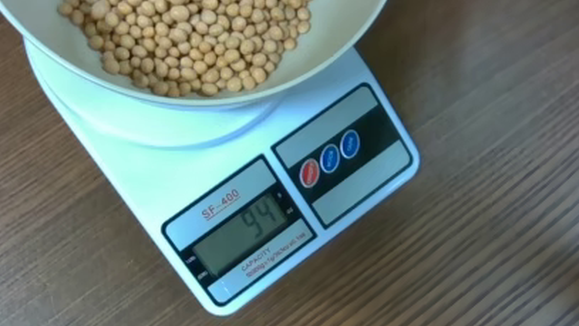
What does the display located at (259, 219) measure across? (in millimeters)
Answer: 19
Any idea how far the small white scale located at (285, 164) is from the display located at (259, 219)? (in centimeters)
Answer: 3
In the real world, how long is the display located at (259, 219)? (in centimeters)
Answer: 5
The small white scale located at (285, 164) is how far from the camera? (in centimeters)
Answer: 25
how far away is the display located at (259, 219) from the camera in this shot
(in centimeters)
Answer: 25
